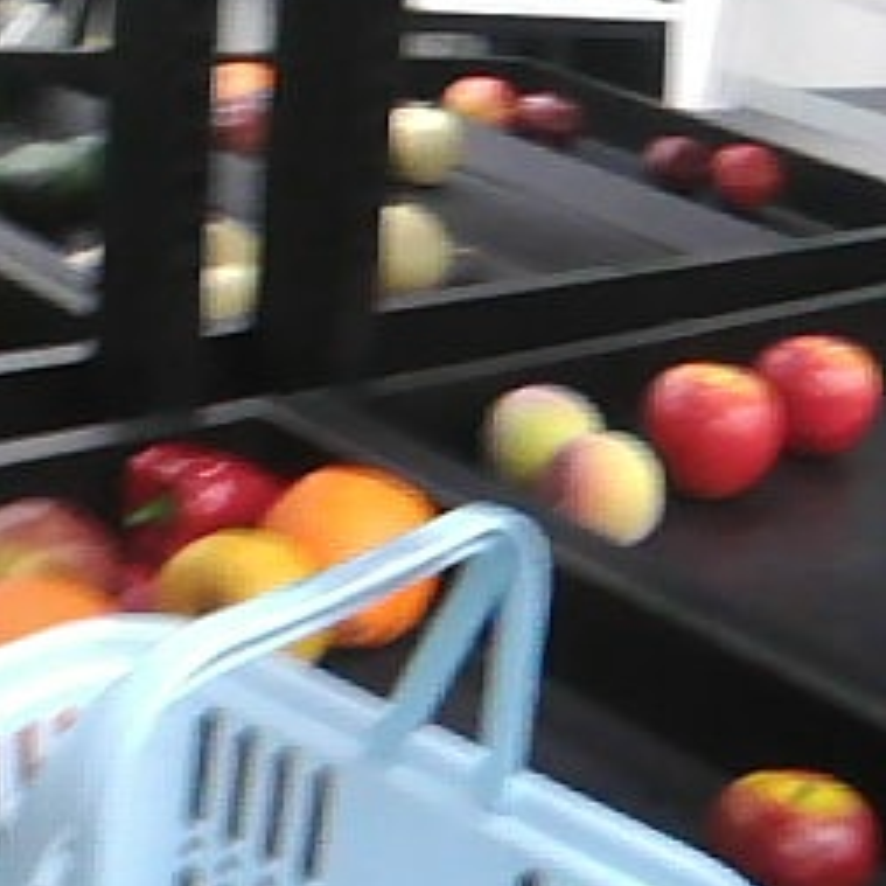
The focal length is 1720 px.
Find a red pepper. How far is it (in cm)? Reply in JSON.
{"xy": [187, 488], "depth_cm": 92.4}
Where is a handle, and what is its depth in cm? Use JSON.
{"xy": [499, 590], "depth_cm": 52.2}
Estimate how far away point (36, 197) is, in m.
1.451
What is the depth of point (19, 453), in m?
0.900
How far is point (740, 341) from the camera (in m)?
1.385
